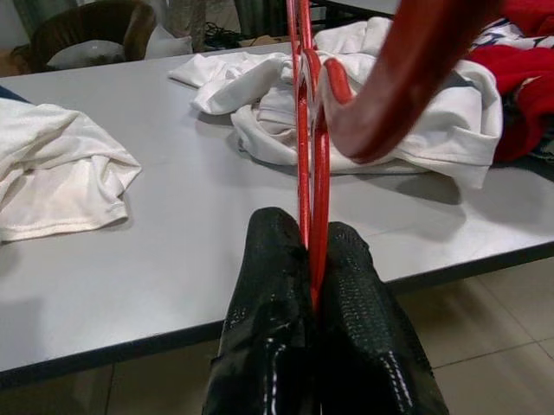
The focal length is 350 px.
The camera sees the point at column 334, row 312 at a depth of 6.1 cm.
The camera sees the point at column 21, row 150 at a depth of 29.1 cm.
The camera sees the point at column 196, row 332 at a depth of 20.3 cm.
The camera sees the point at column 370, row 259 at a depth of 7.3 cm.
